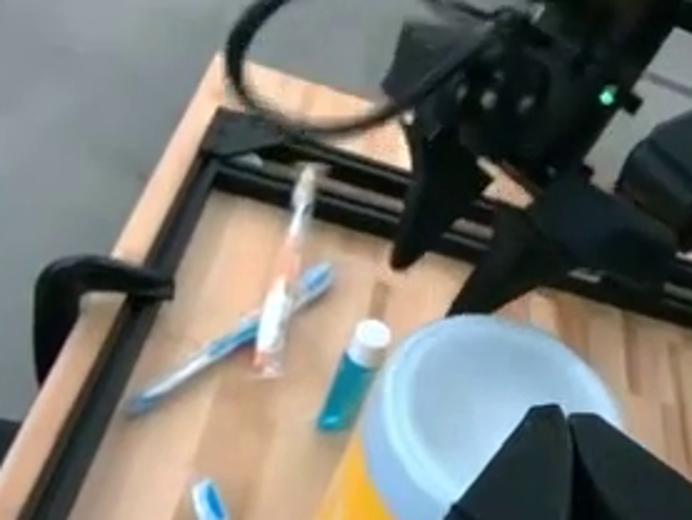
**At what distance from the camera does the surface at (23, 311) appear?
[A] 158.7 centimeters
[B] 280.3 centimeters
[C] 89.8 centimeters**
[A]

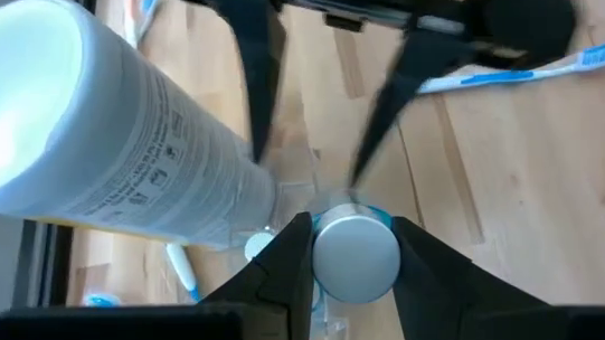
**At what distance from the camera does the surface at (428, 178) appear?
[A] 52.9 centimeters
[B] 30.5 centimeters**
[B]

